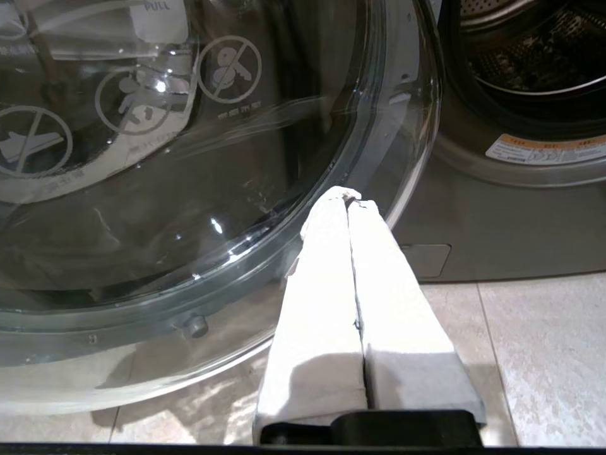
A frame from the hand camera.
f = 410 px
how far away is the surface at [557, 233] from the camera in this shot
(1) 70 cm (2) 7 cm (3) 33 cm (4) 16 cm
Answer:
(1) 70 cm
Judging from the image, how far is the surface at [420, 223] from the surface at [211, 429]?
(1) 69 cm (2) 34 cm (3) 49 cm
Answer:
(3) 49 cm
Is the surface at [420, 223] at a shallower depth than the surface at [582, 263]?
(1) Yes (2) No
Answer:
(1) Yes
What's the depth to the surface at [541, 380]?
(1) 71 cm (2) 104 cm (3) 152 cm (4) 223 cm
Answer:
(1) 71 cm
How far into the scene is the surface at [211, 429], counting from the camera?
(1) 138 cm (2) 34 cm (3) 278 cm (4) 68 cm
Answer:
(4) 68 cm
